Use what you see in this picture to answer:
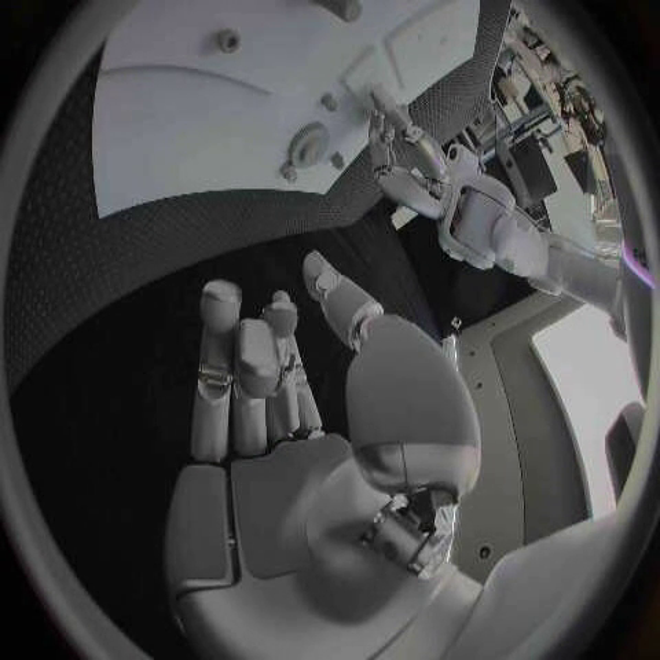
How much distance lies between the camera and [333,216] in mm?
552

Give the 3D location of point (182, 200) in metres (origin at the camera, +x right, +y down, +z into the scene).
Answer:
(-0.158, -0.115, 0.149)

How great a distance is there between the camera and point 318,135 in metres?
0.19

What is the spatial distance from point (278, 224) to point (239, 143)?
23.1cm

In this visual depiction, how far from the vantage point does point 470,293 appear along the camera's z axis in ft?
9.28

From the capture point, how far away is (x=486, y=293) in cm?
263.6

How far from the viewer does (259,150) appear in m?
0.17

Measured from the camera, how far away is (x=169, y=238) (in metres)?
0.18

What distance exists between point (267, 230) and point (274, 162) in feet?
0.55

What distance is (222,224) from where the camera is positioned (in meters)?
0.24

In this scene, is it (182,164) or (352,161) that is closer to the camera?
(182,164)

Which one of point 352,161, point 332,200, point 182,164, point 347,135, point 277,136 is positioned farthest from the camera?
point 332,200

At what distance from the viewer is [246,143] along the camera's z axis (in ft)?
0.49

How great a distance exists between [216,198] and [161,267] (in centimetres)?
11.7

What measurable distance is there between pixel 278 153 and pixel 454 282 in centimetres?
375.4

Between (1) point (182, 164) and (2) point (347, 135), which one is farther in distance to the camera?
(2) point (347, 135)

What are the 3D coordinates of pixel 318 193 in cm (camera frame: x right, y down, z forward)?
(-1.4, -23.7, 36.1)

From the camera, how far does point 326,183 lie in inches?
13.33

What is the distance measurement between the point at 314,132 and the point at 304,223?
28.8 centimetres

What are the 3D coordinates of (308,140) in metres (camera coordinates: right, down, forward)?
(-0.020, -0.190, 0.187)

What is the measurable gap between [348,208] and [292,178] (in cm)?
39.7

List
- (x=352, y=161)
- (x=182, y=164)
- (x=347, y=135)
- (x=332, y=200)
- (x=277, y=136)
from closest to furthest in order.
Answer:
1. (x=182, y=164)
2. (x=277, y=136)
3. (x=347, y=135)
4. (x=352, y=161)
5. (x=332, y=200)

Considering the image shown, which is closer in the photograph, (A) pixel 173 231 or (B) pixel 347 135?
(A) pixel 173 231
